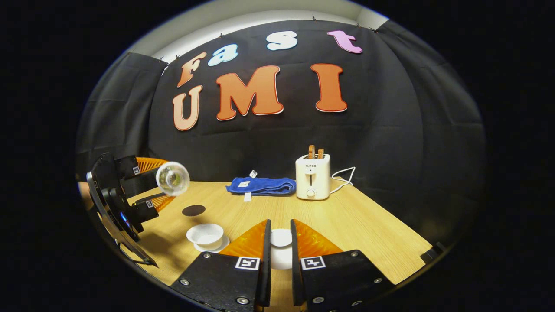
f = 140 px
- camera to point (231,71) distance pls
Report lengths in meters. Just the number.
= 0.637
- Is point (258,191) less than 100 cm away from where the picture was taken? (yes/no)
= Yes.
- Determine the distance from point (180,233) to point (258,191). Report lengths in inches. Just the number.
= 14.8
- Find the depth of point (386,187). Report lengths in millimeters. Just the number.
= 552
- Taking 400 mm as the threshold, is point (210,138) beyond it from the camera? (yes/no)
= Yes.
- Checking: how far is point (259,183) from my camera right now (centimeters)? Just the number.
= 63.3
